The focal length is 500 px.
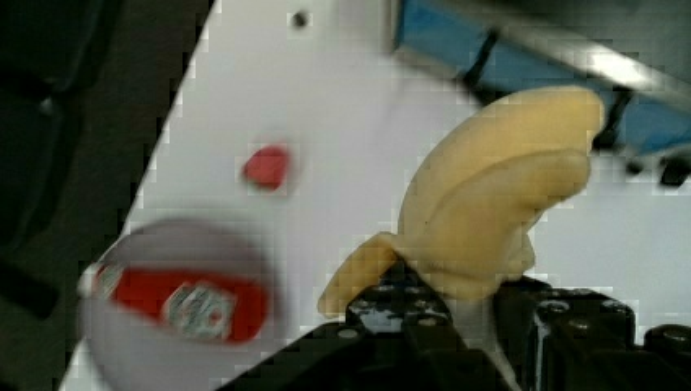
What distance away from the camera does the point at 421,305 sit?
0.410ft

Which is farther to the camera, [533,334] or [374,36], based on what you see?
[374,36]

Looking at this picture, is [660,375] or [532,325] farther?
[532,325]

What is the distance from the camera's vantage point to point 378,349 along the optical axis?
109mm

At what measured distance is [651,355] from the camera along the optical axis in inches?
3.63

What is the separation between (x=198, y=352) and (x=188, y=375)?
0.027 metres

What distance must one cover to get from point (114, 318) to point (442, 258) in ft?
1.726

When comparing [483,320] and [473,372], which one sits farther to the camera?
[483,320]

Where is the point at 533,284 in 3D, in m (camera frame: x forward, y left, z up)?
(0.143, -0.051, -0.027)

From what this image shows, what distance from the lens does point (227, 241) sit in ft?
1.875

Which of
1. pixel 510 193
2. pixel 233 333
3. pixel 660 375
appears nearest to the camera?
pixel 660 375

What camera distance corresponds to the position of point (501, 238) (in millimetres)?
133

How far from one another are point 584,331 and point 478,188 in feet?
0.135

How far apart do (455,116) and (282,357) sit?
0.527 metres

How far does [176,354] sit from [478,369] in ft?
1.785

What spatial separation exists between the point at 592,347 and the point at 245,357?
51.2cm

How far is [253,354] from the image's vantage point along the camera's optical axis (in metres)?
0.563

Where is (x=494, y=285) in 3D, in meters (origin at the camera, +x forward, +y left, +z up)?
(0.139, -0.039, -0.026)

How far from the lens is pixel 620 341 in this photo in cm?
10.7

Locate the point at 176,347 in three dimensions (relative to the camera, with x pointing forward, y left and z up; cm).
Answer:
(56.2, 19.6, -17.5)

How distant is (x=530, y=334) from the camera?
130 millimetres

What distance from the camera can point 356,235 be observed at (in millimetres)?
582

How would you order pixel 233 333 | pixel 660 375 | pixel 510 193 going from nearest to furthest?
pixel 660 375 < pixel 510 193 < pixel 233 333
